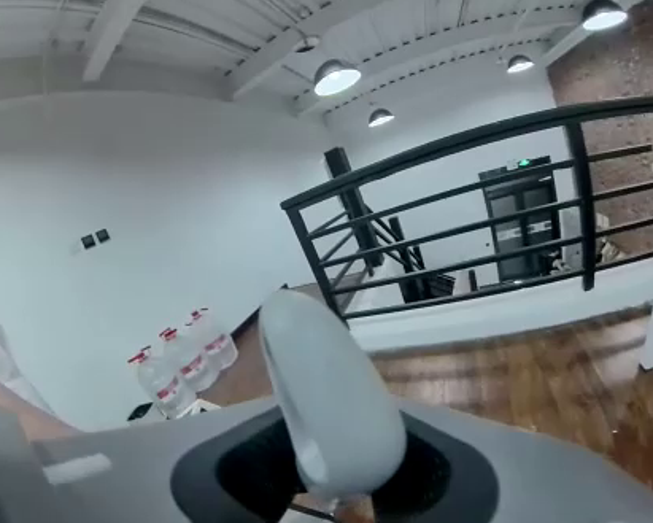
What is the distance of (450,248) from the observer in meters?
5.61

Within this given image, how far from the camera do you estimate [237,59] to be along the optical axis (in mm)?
2466

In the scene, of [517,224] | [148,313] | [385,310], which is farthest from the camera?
[517,224]

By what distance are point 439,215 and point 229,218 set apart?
487.7 centimetres

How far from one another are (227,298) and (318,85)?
2.33 metres

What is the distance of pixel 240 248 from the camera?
2.65 m

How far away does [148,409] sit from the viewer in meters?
1.33

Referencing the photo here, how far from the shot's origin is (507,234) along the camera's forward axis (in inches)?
210.97

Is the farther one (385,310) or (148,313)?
(148,313)

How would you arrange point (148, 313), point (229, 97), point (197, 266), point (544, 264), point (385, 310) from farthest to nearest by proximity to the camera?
point (544, 264)
point (229, 97)
point (197, 266)
point (148, 313)
point (385, 310)

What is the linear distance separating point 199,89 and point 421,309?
329.0 cm

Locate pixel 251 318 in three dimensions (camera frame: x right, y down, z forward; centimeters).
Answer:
(-82.7, 62.4, 255.6)

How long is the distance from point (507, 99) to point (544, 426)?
644.6 centimetres

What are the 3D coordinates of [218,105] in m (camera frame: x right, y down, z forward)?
(-1.369, -1.955, 2.627)

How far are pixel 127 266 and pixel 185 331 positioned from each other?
675 millimetres

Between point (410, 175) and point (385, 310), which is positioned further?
point (410, 175)

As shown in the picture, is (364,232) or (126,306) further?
(364,232)

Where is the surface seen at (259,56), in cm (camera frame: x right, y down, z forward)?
(-85.3, -253.2, 244.3)

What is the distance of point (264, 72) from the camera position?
2.54 meters

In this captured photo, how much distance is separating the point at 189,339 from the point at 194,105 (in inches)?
97.60

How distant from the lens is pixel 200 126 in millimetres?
2381

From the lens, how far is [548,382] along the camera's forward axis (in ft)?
2.17

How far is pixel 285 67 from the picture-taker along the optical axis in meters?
3.09
